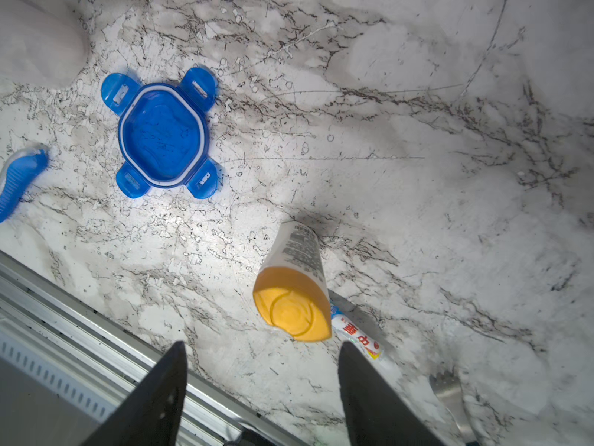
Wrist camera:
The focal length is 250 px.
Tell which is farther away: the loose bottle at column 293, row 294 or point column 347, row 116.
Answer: Point column 347, row 116.
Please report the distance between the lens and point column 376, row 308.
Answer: 25 centimeters.
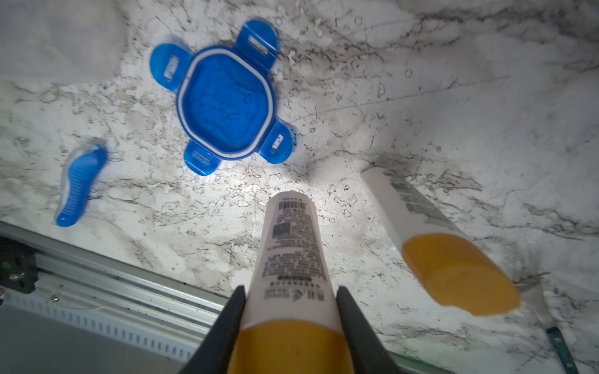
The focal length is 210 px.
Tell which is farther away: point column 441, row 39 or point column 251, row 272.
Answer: Point column 251, row 272.
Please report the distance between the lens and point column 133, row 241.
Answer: 24 centimeters.
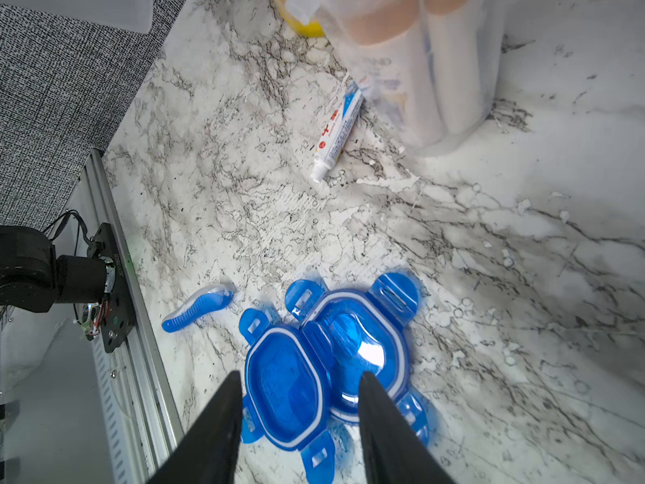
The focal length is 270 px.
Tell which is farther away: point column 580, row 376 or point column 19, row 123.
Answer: Point column 19, row 123.
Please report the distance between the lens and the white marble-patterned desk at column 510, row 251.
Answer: 17 centimeters.
